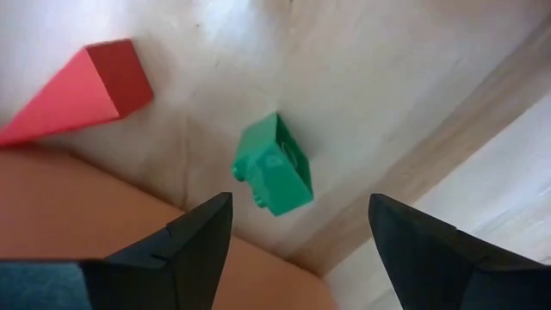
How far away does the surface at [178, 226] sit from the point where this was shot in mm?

~76mm

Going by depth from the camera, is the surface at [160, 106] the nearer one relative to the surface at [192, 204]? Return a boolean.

true

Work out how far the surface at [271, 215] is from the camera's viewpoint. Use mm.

~160mm

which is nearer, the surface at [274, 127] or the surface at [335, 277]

the surface at [274, 127]

